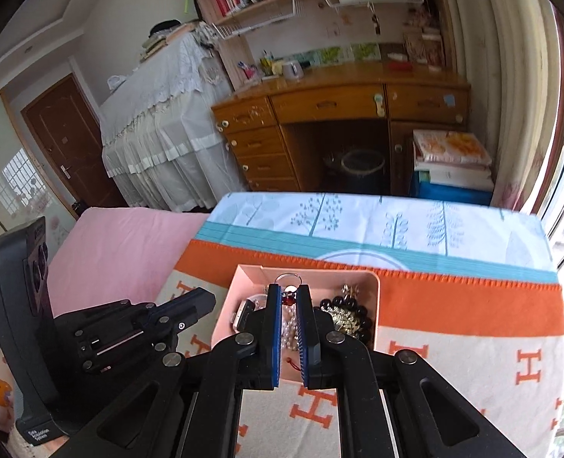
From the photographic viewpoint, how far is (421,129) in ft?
2.47

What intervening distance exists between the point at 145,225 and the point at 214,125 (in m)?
0.72

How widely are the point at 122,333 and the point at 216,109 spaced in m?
1.18

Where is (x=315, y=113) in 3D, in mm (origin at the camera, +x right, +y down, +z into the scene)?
(141, -497, 907)

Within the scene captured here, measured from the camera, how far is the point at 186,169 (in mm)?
1351

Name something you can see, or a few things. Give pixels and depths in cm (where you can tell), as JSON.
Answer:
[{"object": "red stone", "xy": [288, 299], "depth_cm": 12.9}, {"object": "black bead bracelet", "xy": [353, 313]}, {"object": "pink tray", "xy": [376, 302], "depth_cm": 21.9}]

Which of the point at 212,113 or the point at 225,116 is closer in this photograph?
the point at 225,116

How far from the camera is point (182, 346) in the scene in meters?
0.29

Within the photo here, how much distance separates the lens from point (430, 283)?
0.24 metres

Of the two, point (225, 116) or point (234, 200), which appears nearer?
point (234, 200)

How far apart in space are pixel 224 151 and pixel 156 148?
47.3 centimetres

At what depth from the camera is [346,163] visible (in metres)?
1.21

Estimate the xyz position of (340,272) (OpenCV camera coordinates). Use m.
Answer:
(0.066, 0.049, 0.254)

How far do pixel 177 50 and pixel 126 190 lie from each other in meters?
1.52

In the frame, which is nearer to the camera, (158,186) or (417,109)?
(417,109)

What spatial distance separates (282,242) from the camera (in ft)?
1.23

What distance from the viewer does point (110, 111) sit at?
146.1 centimetres

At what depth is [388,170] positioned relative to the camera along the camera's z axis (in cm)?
112.5
